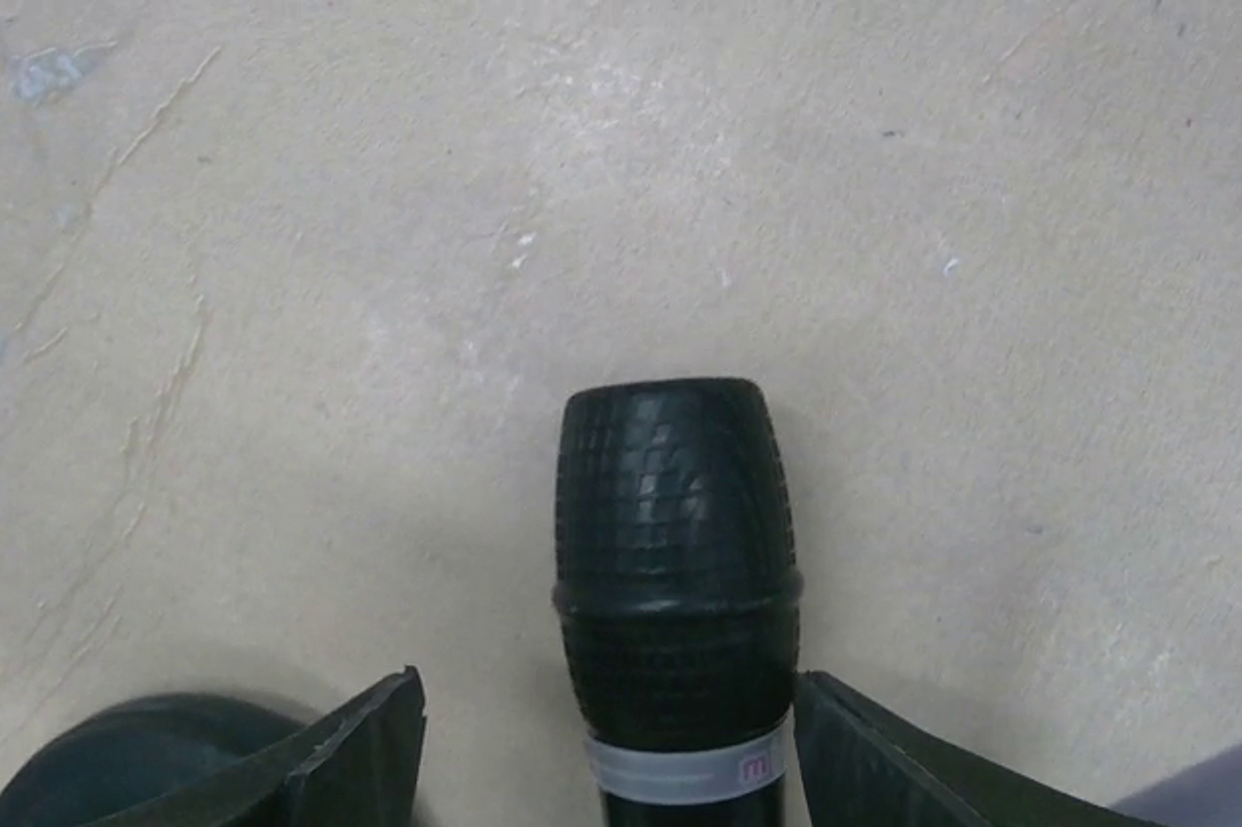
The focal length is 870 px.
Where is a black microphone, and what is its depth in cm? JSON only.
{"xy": [672, 527], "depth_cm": 14.2}
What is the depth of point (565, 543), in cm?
15.2
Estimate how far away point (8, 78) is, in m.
0.204
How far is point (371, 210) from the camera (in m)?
0.191
